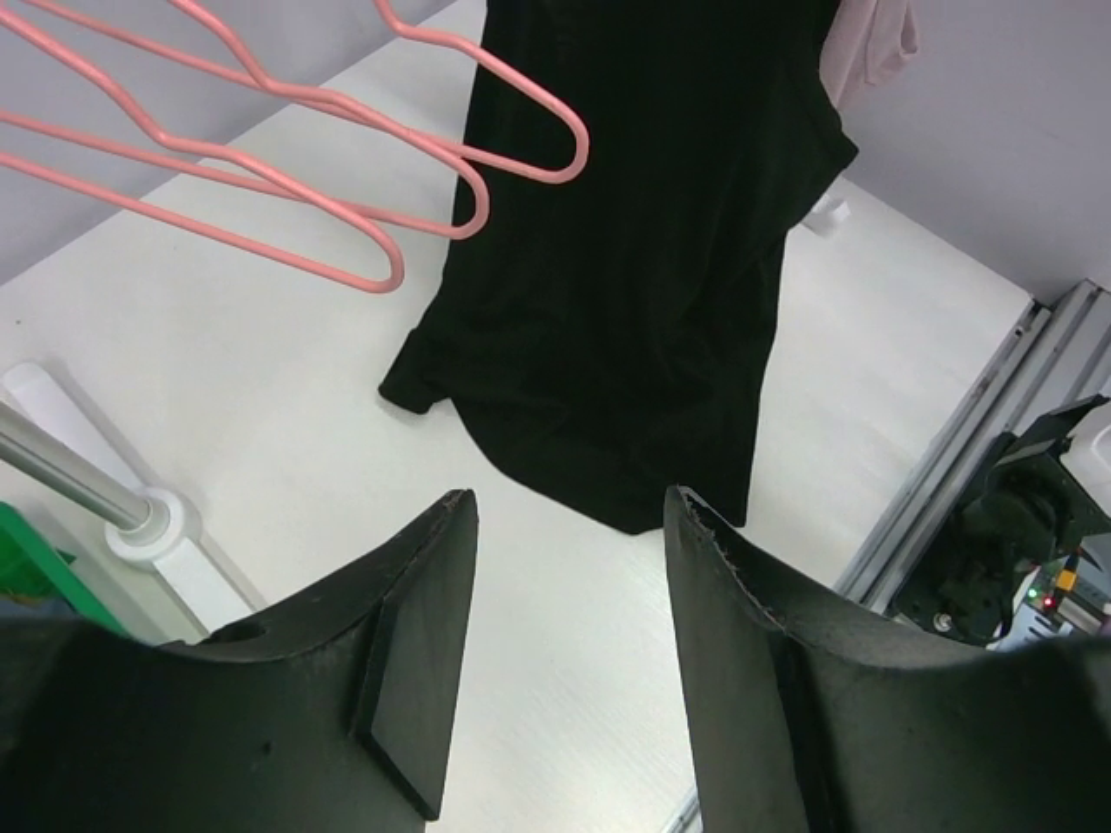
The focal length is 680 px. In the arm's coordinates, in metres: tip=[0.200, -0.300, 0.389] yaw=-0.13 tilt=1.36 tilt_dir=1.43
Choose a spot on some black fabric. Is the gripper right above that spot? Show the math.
Black fabric: pixel (596, 334)
Going straight down, the gripper lands at: (543, 689)
Offset right in the image ≈ 0.036 m
Offset up in the image ≈ 0.264 m
Image right, in the arm's axes = (cos(yaw), sin(yaw)) = (cos(-0.13), sin(-0.13)) = (0.992, -0.130)
Image up, in the arm's axes = (-sin(yaw), cos(yaw)) = (0.130, 0.992)
Move = offset right × image right + offset up × image up = 0.036 × (0.992, -0.130) + 0.264 × (0.130, 0.992) = (0.070, 0.257) m
Goal = tip + move = (0.200, -0.300) + (0.070, 0.257) = (0.270, -0.043) m
Length of the move = √(0.070² + 0.257²) = 0.266 m
Lined up (within 0.02 m)? 0.266 ≥ 0.02, so no
